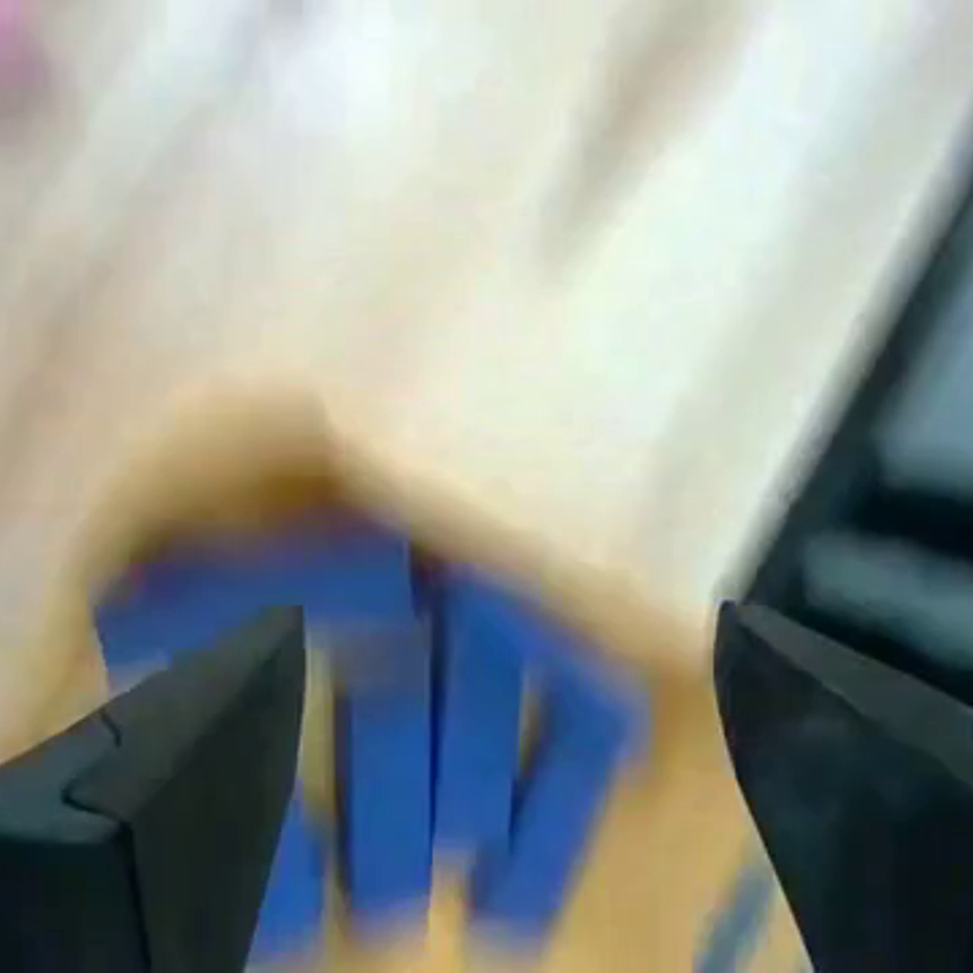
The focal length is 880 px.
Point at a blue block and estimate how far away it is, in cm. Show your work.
Location: (477, 652)
Edge pixels: (436, 718), (520, 718)
Span in the image = 520 - 436 = 84 px
True span ≈ 2.5 cm
Distance = focal length * true span / span in the image = 880 * 2.5 / 84 = 26.2 cm
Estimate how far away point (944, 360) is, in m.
0.322
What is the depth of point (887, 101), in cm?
29.5
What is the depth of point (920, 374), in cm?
31.9
